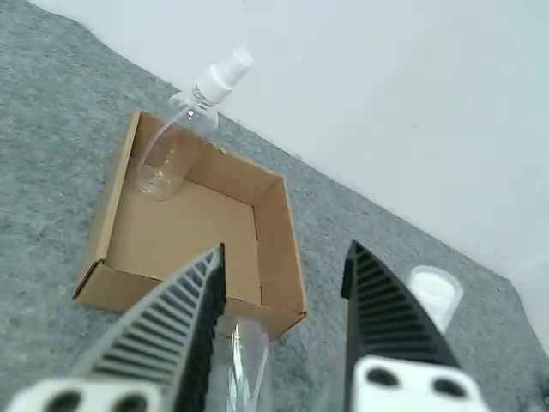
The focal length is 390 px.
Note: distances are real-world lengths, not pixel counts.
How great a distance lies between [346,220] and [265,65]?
0.26 metres

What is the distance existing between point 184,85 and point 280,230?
0.29 meters

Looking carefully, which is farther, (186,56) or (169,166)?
(186,56)

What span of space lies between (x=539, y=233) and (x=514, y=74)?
37.9 centimetres

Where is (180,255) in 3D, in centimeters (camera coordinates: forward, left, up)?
(38.5, 9.2, -4.3)

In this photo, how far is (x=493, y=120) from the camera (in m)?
0.60

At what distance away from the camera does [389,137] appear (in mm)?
621

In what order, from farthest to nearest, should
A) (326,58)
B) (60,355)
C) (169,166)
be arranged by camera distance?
(326,58) → (169,166) → (60,355)

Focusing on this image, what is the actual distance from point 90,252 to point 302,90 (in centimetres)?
39.2

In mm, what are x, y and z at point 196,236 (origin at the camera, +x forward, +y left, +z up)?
(413, 81, -26)

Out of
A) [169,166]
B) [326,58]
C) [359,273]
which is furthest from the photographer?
[326,58]

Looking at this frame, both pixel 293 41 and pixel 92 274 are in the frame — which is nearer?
pixel 92 274

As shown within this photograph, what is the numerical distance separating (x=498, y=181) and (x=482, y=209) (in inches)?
2.65

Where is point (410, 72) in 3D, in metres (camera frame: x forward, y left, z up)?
(0.546, -0.193, 0.195)

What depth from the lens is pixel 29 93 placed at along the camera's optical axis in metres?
0.40

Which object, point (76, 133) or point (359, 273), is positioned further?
point (76, 133)

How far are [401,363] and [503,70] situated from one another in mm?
593

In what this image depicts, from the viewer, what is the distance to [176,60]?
0.55 m

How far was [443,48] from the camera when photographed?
521mm

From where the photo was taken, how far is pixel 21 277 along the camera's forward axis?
11.01 inches

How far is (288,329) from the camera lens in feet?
1.22

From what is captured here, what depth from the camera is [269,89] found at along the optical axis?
0.57 m

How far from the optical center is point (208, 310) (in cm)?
10.4
